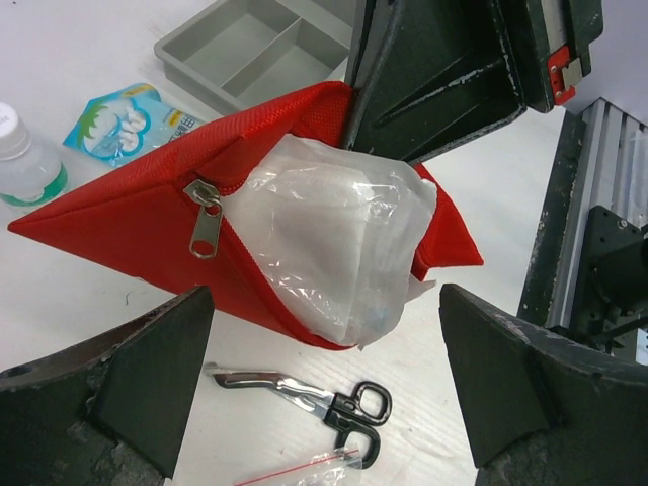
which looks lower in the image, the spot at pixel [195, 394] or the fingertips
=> the spot at pixel [195, 394]
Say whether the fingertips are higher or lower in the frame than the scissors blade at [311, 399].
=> higher
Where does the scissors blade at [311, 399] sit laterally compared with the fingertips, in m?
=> left: 0.012 meters
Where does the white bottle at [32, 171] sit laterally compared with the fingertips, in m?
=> left: 0.184 meters
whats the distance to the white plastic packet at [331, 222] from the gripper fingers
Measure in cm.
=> 2.9 centimeters
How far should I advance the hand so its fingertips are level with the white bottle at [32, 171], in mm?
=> 112 millimeters
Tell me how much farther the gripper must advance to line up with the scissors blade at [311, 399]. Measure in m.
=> 0.019 meters
